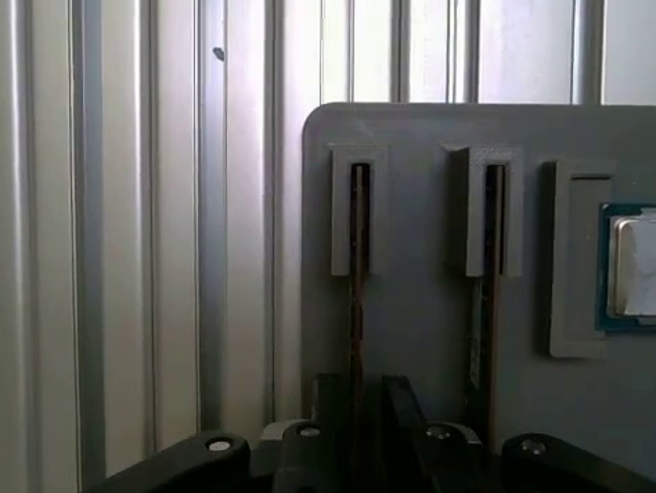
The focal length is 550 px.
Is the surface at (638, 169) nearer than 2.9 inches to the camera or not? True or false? false
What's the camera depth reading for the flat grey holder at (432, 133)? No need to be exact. 6 inches
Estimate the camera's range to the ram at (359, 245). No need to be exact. 6 inches
